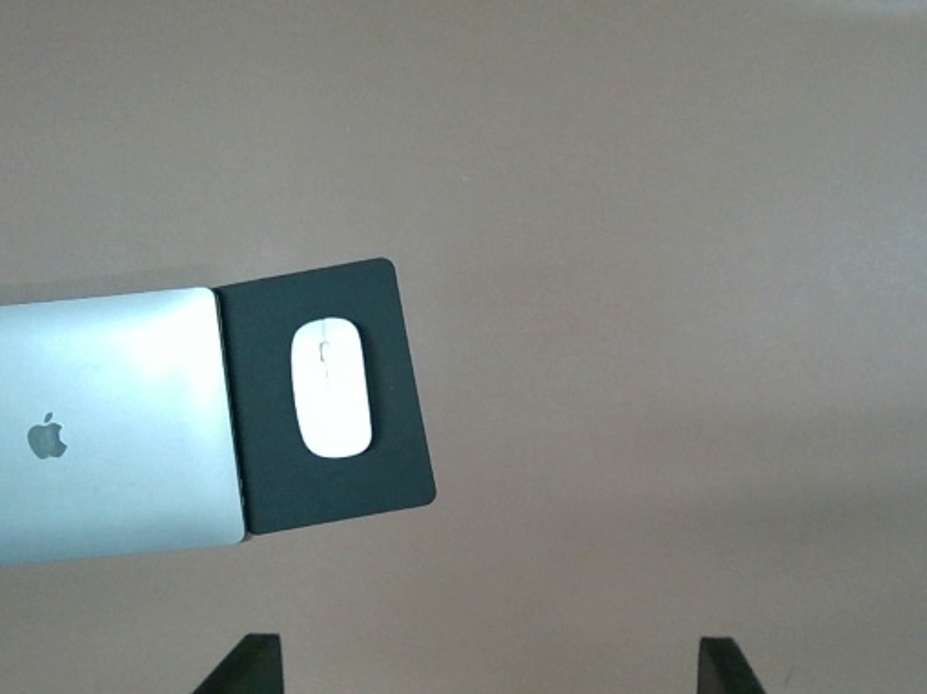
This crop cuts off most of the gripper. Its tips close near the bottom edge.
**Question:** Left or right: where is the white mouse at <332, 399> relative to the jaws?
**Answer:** Confirmed: left.

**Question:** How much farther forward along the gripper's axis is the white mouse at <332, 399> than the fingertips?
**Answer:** 16.4 in.

